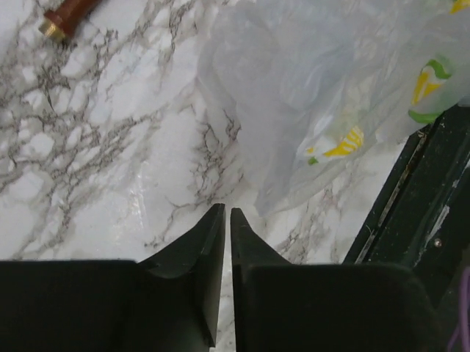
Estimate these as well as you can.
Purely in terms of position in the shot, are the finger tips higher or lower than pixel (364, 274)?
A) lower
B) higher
B)
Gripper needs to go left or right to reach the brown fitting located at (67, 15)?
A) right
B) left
B)
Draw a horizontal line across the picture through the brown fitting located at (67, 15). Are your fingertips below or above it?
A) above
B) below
B)
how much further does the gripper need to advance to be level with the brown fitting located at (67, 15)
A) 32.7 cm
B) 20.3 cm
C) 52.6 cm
B)
